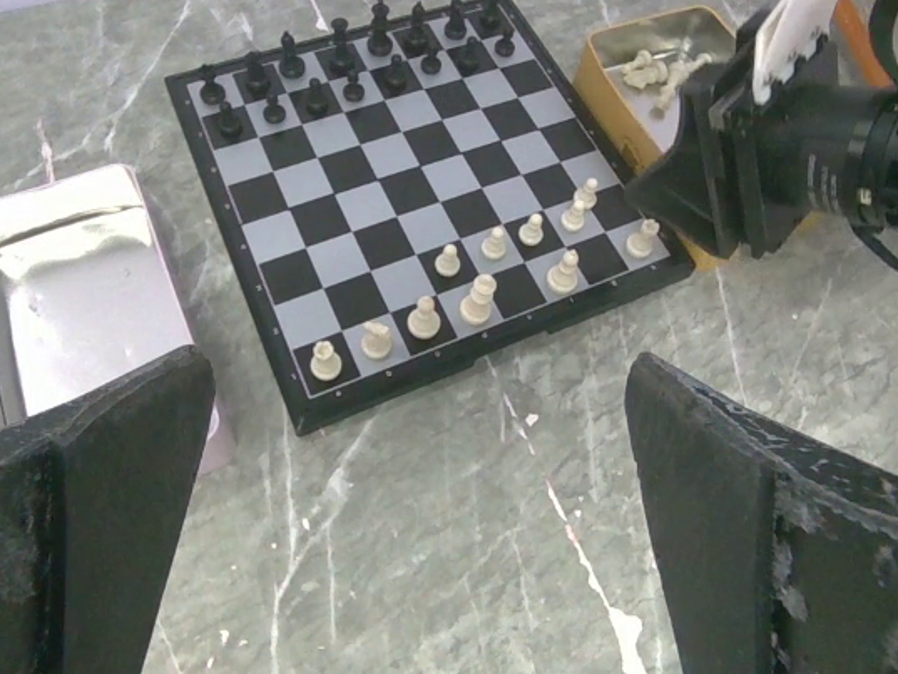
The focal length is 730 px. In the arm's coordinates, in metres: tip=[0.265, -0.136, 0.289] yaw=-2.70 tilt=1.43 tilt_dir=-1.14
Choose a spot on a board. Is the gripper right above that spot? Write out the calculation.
Board: pixel (408, 173)
Going straight down, the gripper lands at: (383, 574)
Error right in the picture ≈ 0.002 m
Error up in the picture ≈ 0.255 m
Picture right, in the arm's axes = (cos(yaw), sin(yaw)) = (cos(-2.70), sin(-2.70)) = (-0.904, -0.427)
Picture up, in the arm's axes = (-sin(yaw), cos(yaw)) = (0.427, -0.904)
Move = error right × picture right + error up × picture up = 0.002 × (-0.904, -0.427) + 0.255 × (0.427, -0.904) = (0.107, -0.231) m
Goal = tip + move = (0.265, -0.136) + (0.107, -0.231) = (0.372, -0.367) m
Distance to move = √(0.107² + (-0.231)²) = 0.255 m
Lined up (within 0.02 m)? 0.255 ≥ 0.02, so no
